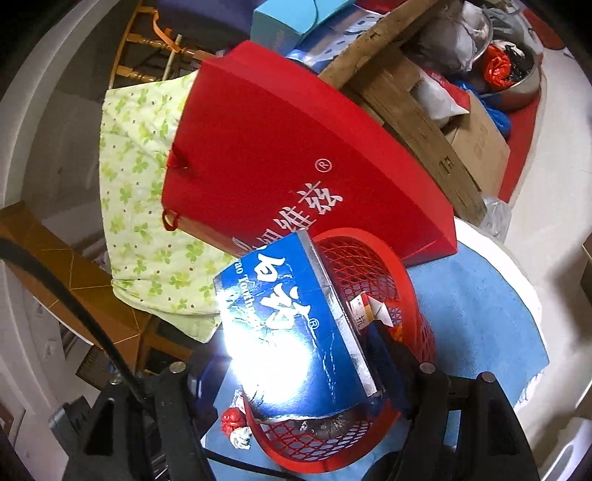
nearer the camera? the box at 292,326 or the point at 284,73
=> the box at 292,326
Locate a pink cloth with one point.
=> not in view
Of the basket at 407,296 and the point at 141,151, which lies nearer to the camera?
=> the basket at 407,296
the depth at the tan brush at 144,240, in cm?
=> not in the image
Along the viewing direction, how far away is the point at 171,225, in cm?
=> 30 cm
